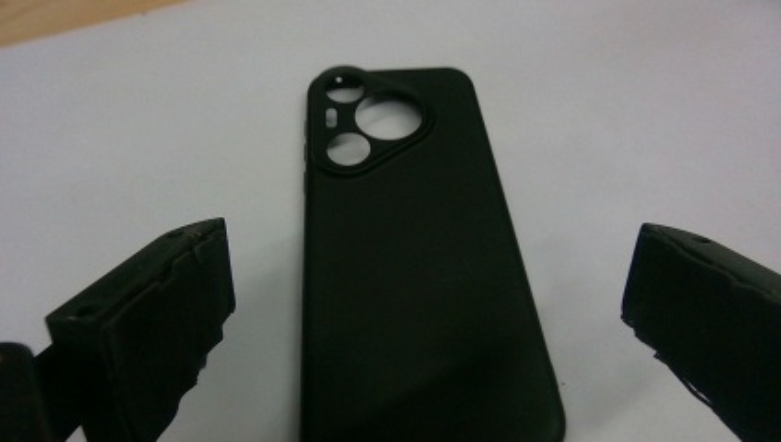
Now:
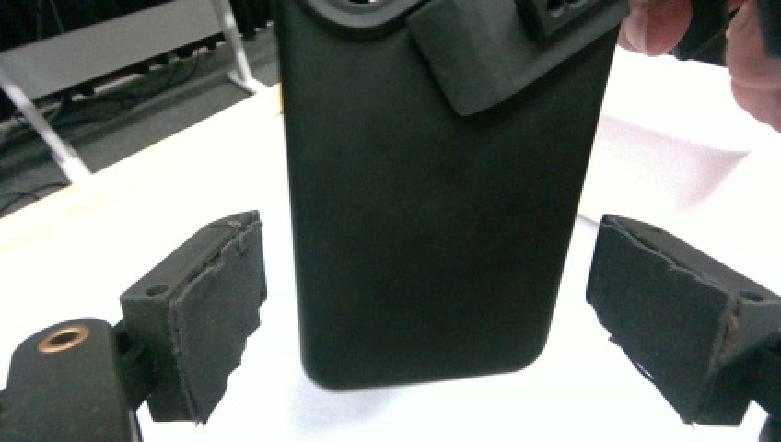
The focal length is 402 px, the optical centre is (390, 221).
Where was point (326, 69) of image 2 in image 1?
moved
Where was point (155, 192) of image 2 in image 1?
out of view
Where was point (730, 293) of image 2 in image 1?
out of view
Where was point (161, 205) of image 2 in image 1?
out of view
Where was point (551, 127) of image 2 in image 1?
moved
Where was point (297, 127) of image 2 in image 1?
moved
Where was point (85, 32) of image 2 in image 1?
out of view
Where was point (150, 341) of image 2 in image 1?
on the gripper
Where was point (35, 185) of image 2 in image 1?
out of view
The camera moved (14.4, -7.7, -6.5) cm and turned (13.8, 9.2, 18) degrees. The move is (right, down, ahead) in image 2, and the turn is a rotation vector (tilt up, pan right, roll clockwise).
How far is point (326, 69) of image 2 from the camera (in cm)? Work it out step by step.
In image 1: it moved, so can't triangulate
Depth ~ 7.2 cm
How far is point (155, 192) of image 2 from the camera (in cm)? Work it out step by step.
In image 1: out of view, so can't triangulate
Depth ~ 35.9 cm
